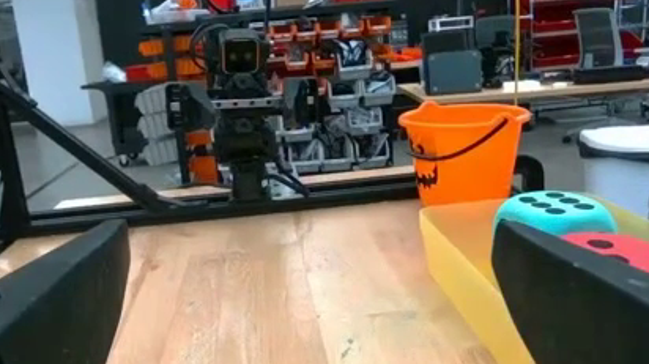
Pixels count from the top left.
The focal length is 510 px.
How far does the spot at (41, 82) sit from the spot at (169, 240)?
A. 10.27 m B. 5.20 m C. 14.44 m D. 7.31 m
B

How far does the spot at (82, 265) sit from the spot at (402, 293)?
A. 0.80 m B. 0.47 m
B

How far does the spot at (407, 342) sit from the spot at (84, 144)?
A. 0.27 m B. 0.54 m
B

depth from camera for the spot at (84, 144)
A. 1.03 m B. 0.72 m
B

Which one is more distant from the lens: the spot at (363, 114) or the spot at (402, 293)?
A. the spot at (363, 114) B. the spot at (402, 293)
A

